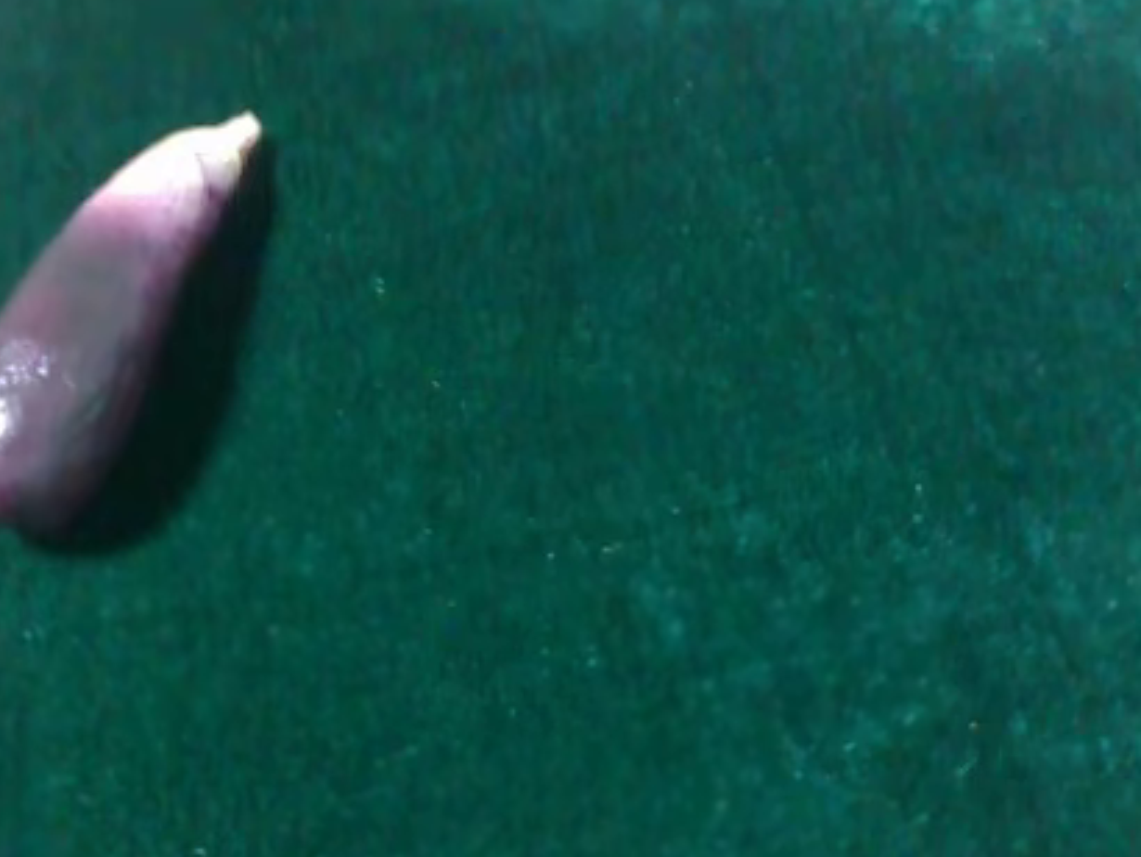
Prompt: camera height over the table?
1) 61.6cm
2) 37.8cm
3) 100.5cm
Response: 2

